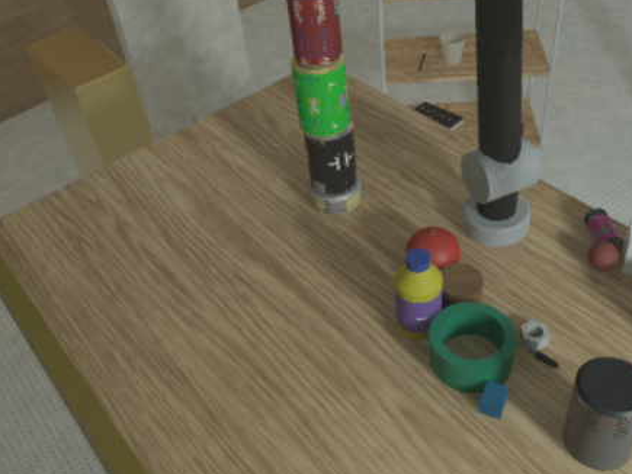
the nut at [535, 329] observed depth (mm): 899
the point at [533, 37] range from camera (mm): 2585
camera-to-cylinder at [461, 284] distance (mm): 914
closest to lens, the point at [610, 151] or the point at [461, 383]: point at [461, 383]
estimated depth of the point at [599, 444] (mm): 729
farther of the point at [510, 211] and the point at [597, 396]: point at [510, 211]
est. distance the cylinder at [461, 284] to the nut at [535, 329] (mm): 108
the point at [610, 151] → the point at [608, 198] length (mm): 265
